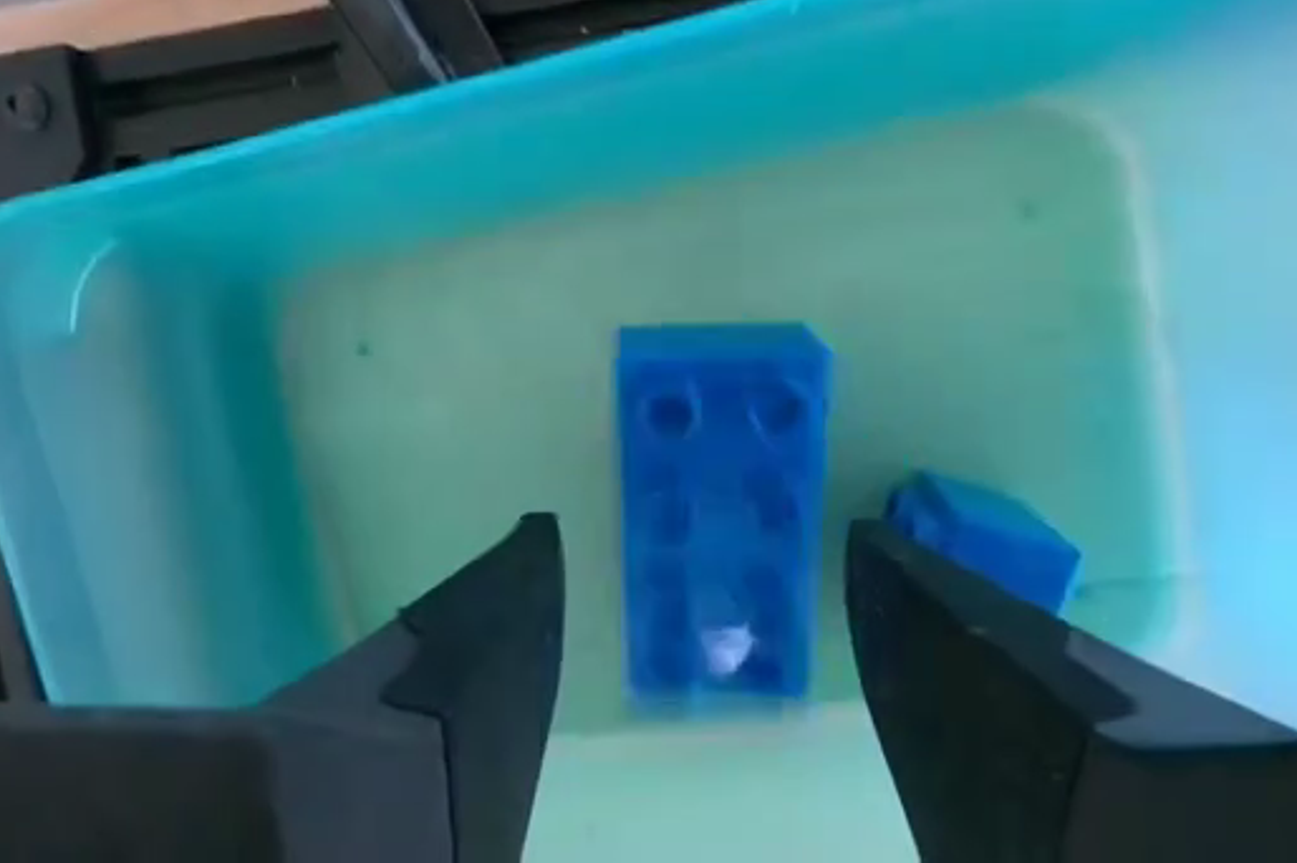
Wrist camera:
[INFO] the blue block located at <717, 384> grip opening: 0.032 meters
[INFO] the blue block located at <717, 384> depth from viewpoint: 0.134 meters
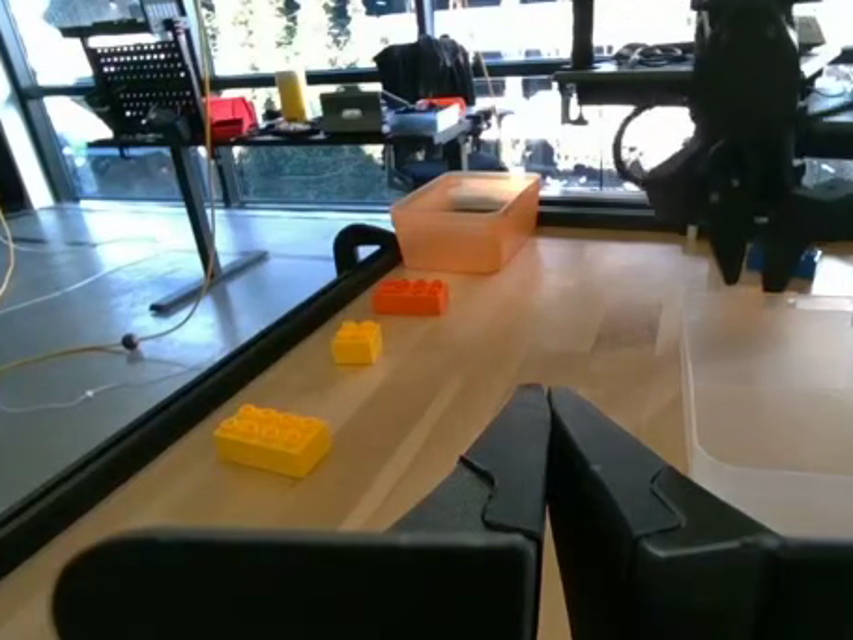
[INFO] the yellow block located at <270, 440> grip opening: 0.036 meters
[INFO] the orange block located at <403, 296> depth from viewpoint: 0.565 meters
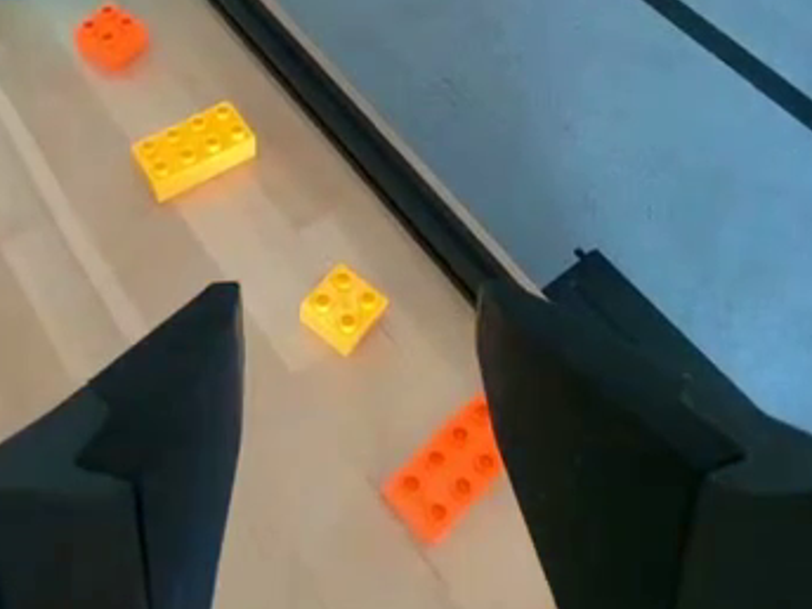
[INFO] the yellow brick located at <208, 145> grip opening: 0.037 meters
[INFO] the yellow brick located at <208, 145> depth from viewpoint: 0.444 meters
